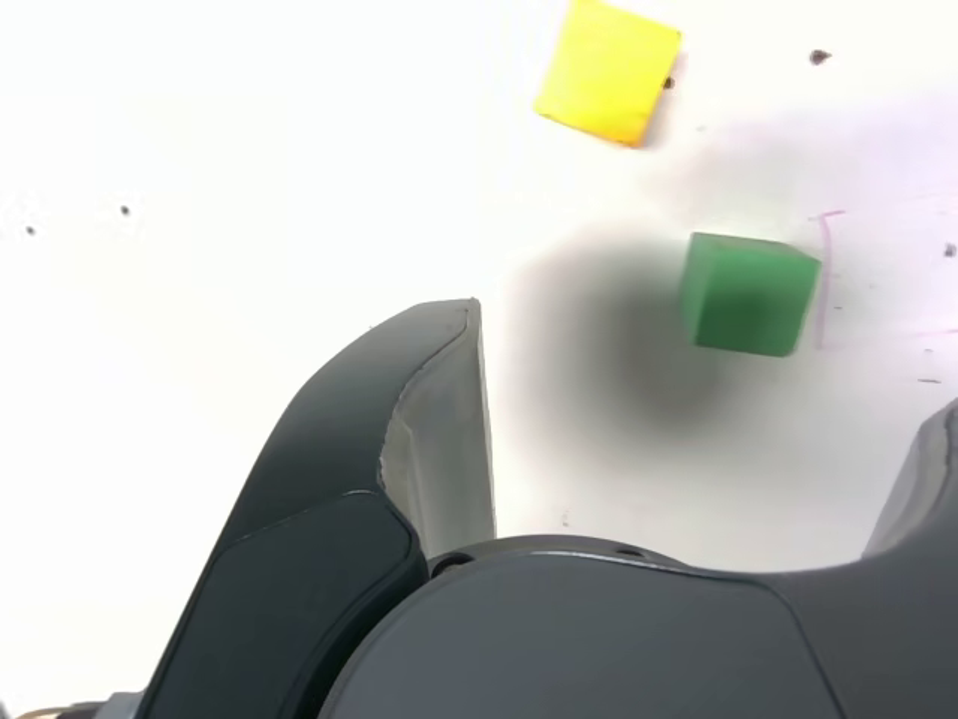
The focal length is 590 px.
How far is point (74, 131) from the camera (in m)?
0.278
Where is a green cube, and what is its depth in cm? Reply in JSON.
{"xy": [749, 294], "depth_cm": 22.6}
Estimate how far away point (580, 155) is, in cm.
25.2
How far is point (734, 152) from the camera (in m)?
0.243
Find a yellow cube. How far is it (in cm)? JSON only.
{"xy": [606, 71], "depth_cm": 20.4}
